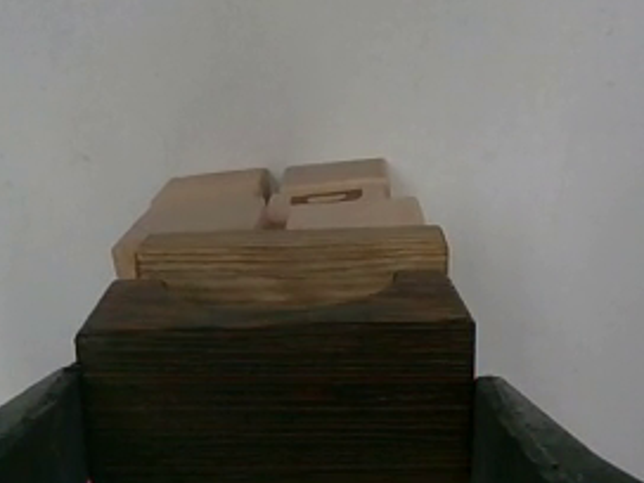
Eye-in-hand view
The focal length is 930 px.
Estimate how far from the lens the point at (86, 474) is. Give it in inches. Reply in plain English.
Estimated at 5.5 inches.
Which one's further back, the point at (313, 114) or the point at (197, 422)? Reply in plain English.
It's the point at (313, 114).
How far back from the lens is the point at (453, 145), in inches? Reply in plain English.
It's roughly 10.7 inches from the lens.
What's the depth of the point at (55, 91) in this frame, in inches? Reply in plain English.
It's 10.7 inches away.
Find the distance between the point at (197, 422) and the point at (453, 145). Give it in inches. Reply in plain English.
Just about 6.1 inches.
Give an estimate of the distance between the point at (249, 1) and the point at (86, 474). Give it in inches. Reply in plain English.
Somewhere around 6.3 inches.
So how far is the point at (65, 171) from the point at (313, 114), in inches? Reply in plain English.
I get 3.0 inches.
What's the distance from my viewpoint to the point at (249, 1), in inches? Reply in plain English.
Approximately 10.4 inches.
